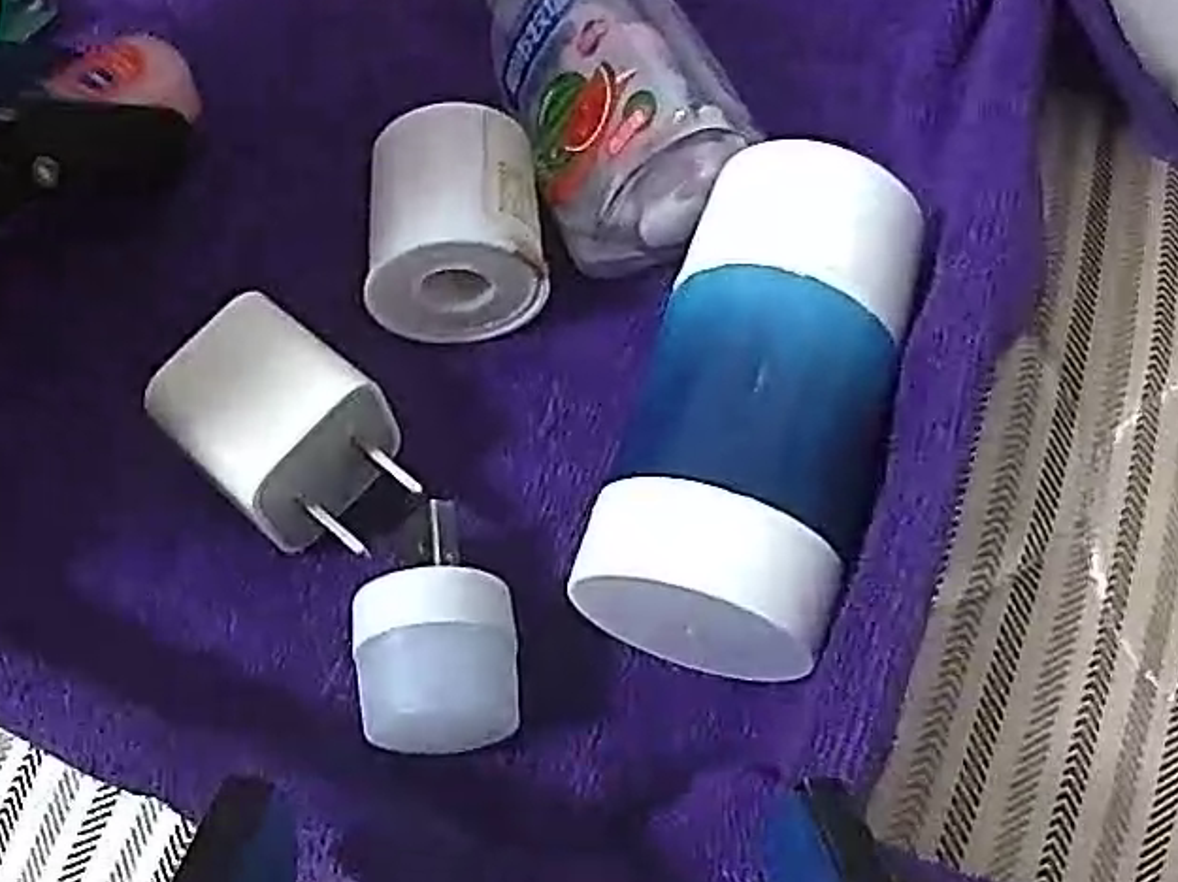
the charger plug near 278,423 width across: 3.7 centimeters
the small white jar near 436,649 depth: 15.6 centimeters
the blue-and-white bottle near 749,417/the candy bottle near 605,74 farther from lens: The candy bottle
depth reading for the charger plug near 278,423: 16.8 centimeters
